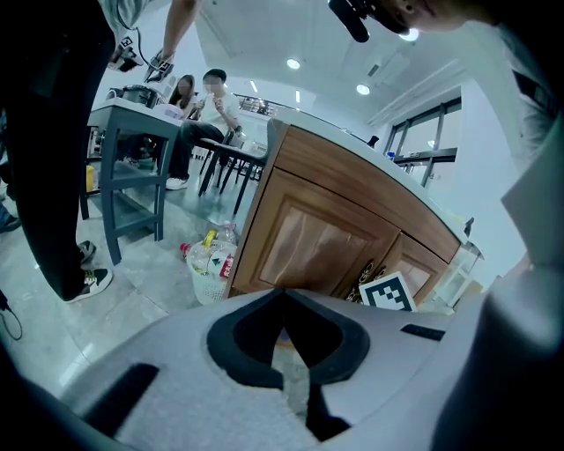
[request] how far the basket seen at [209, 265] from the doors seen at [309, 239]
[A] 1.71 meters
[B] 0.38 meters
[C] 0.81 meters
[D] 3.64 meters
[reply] [B] 0.38 meters
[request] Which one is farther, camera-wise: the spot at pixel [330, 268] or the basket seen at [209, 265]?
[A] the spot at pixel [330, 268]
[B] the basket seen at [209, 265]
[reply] [B] the basket seen at [209, 265]
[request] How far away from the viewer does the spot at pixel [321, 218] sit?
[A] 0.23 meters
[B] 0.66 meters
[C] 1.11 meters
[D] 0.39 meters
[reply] [A] 0.23 meters
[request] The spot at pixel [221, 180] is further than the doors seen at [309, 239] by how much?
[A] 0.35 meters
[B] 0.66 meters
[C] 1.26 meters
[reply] [C] 1.26 meters
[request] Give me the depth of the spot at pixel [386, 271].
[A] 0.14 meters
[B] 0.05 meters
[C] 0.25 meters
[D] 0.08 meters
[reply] [C] 0.25 meters
